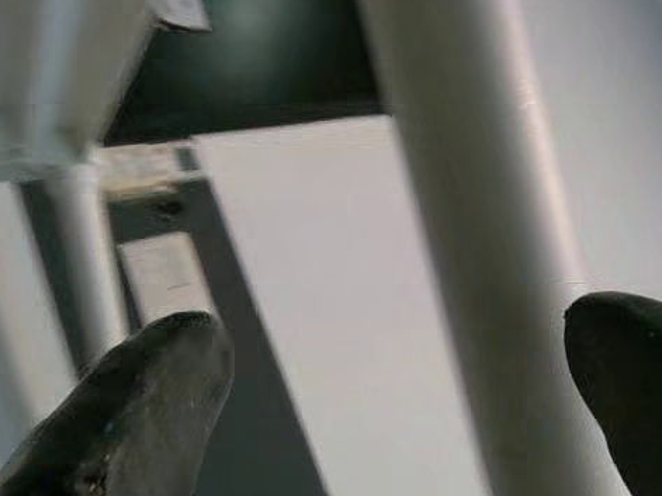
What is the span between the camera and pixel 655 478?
76mm

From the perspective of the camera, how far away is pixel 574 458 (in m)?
0.100

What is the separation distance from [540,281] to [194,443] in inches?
2.58

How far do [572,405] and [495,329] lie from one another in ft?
0.062

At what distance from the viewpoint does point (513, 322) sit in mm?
104

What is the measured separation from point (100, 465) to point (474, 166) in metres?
0.075

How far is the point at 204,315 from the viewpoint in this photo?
10.4 cm

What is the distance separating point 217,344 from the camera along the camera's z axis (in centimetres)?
10.1

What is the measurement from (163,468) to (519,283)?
0.067 m

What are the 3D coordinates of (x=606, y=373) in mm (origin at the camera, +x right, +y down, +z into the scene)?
(44, 20, 88)

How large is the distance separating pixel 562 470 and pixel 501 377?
1.9 centimetres

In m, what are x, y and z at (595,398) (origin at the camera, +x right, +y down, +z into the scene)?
(0.043, 0.024, 0.090)

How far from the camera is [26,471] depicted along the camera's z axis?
0.062 meters

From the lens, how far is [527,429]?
103mm

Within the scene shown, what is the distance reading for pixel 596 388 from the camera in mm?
90

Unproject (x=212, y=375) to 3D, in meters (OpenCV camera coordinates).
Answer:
(-0.020, 0.022, 0.097)

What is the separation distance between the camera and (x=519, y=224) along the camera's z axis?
0.334ft
